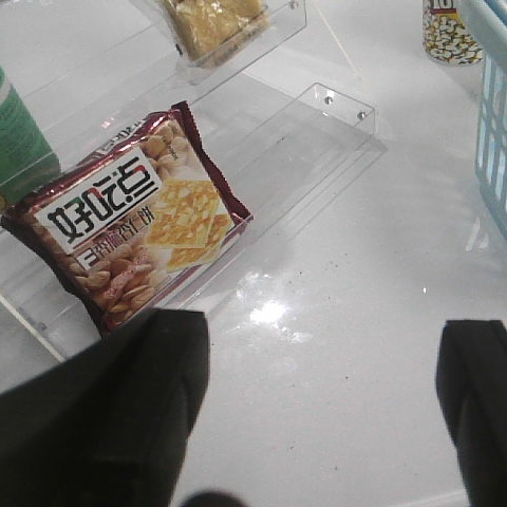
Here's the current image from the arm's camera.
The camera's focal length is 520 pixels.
For a grab at the centre of this view, which way would the grab be too far relative to the red snack pack, right or left? -> right
If the robot shifts sideways to the camera's left, does it go toward or away from the red snack pack? -> toward
